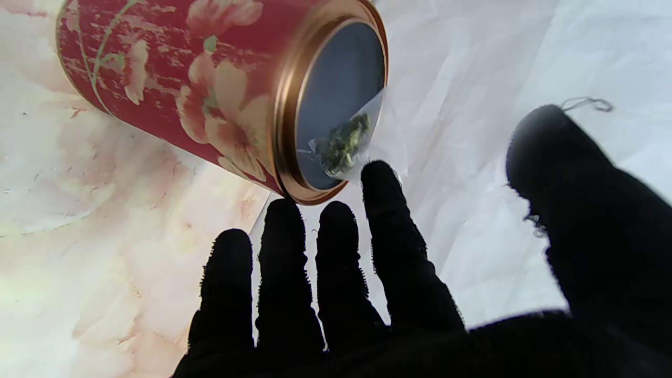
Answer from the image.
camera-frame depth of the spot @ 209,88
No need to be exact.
12 cm
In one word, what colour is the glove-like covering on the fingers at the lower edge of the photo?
Black
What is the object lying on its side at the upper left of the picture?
A cylindrical tin
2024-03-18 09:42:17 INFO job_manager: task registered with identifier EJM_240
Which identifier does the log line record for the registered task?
EJM_240
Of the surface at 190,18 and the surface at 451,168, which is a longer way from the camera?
The surface at 451,168
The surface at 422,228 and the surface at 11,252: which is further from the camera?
The surface at 422,228
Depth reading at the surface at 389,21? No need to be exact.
45 cm
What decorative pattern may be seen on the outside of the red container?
It is decorated with a pattern of pale flowers and green stems.
